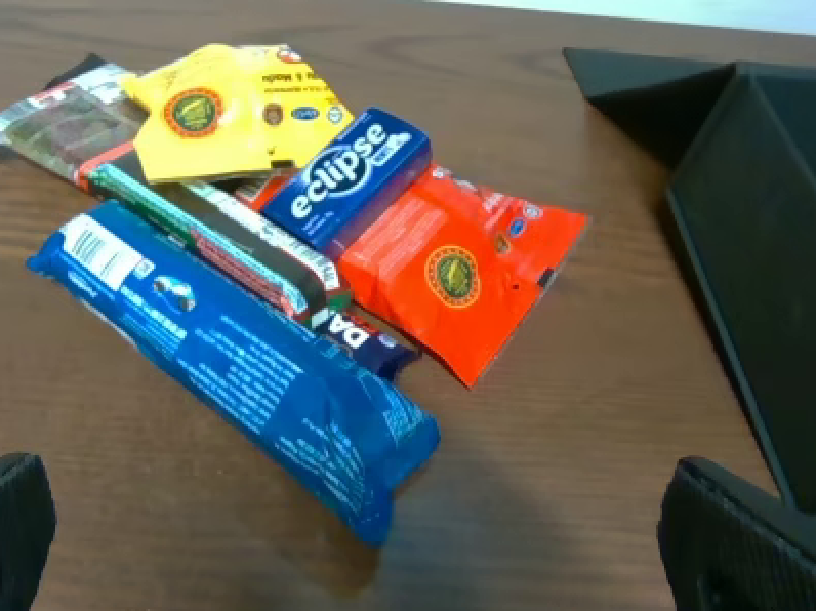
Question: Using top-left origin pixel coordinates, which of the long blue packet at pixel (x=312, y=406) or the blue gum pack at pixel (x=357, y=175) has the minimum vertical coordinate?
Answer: The blue gum pack

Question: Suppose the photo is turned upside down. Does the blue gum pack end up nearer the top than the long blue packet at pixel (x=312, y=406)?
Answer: No

